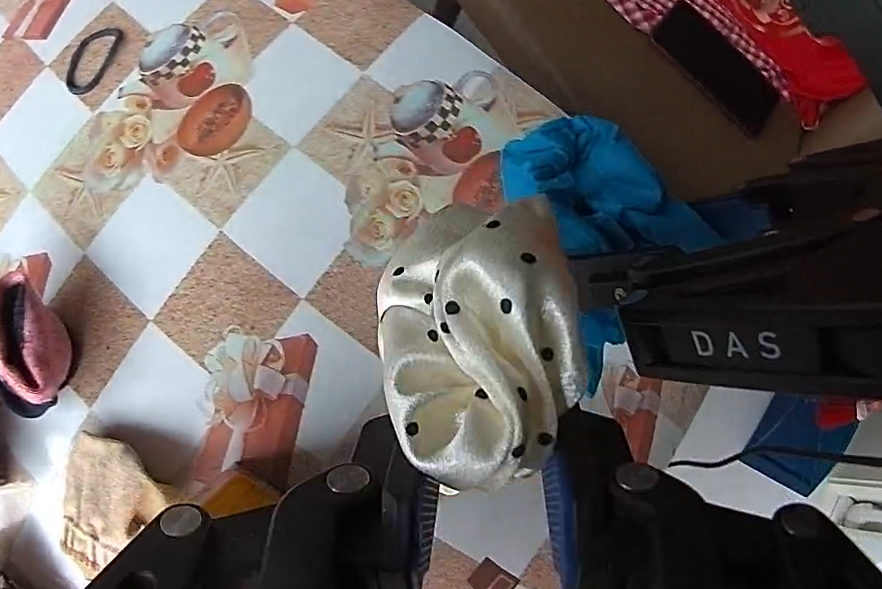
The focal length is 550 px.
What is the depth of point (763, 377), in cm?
9.3
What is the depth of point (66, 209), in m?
0.266
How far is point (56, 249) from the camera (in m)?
0.258
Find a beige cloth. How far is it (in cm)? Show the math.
Pixel: (484, 357)
Edge pixels: (382, 357), (578, 335)
Apparent size = sqrt((578 - 382)**2 + (357 - 335)**2) = 197 px
Actual size ~ 3.3 cm
Distance = focal length * actual size / apparent size = 550 * 3.3 / 197 = 9.2 cm
